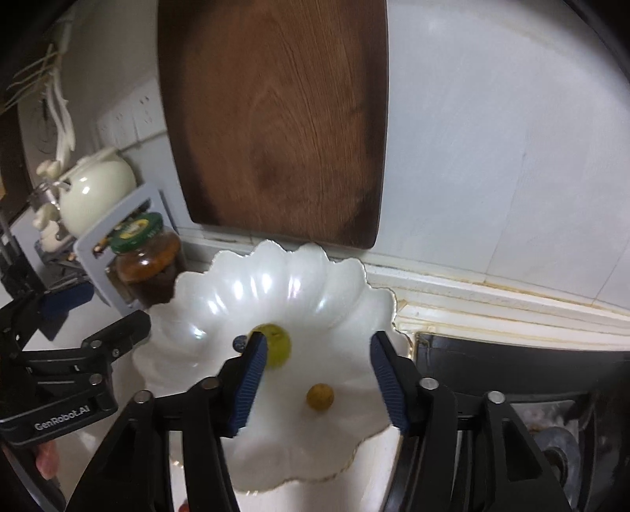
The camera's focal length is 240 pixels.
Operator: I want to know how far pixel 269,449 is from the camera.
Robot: 0.181 meters
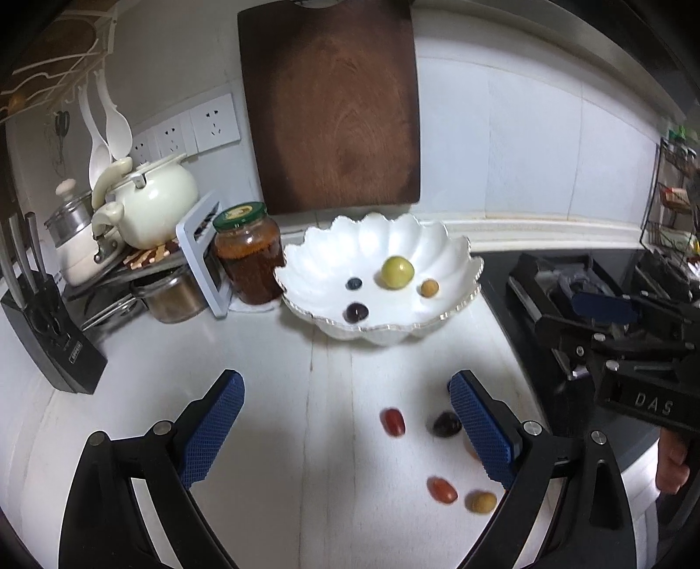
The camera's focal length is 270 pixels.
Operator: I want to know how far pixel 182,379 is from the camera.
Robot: 0.312 meters
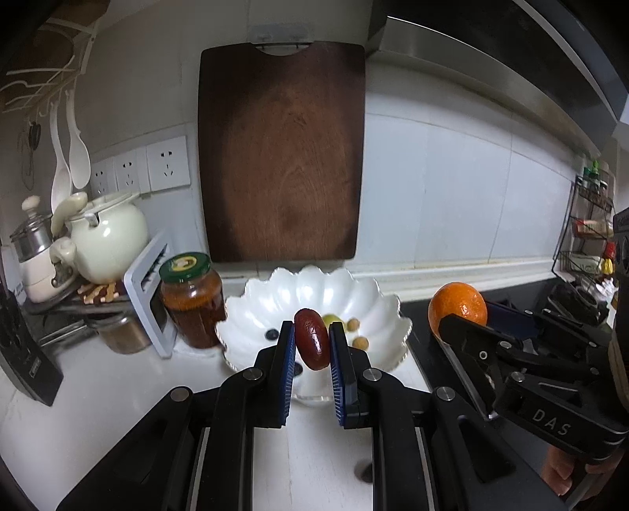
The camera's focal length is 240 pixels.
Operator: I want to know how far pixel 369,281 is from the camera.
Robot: 0.430 meters
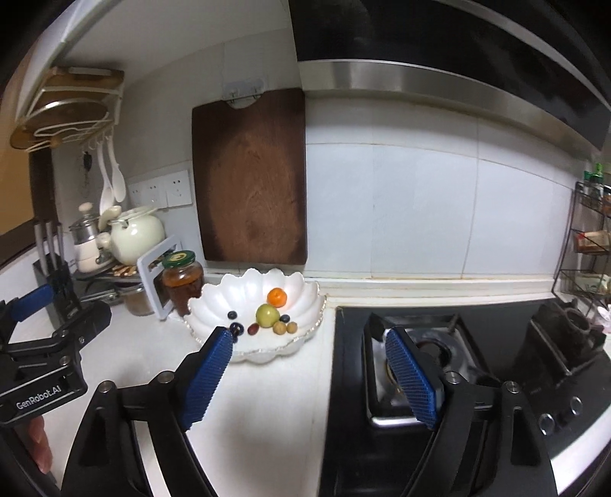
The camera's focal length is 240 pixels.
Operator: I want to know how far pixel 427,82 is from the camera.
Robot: 0.276 meters
